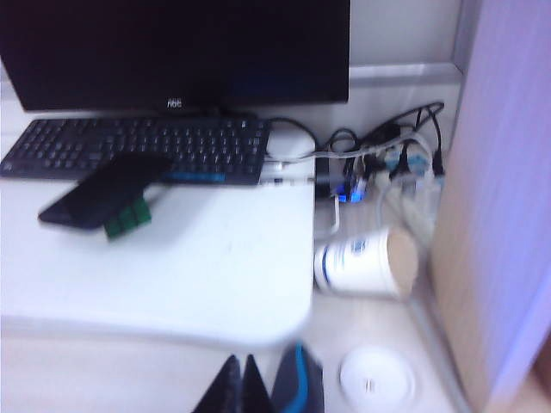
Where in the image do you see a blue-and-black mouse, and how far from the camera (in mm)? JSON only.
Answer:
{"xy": [297, 382], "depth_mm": 319}

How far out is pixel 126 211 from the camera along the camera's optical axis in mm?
488

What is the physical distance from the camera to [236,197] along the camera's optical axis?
547 mm

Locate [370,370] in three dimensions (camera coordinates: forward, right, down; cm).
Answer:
(38.1, 8.7, 16.0)

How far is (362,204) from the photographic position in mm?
611

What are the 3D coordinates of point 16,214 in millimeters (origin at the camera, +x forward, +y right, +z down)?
(550, -369, 13)

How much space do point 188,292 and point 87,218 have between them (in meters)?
0.14

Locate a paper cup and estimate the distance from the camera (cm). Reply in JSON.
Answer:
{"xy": [366, 262], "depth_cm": 40.4}

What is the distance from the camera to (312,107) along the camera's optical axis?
0.69 meters

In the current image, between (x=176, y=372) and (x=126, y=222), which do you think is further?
(x=126, y=222)

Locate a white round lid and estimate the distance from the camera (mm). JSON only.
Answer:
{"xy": [376, 375], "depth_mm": 376}

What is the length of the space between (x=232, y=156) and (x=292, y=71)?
15.2 cm

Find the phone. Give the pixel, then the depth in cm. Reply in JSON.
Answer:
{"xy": [104, 192], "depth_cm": 45.5}

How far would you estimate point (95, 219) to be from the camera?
41.7 cm

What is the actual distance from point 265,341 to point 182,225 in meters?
0.21

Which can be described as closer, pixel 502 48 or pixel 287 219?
pixel 502 48

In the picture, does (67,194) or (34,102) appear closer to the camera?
(67,194)

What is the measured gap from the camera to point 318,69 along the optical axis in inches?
22.52

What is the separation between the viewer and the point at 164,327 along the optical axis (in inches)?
14.89

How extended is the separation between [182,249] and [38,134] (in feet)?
1.32

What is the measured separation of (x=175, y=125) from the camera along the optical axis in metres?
0.65
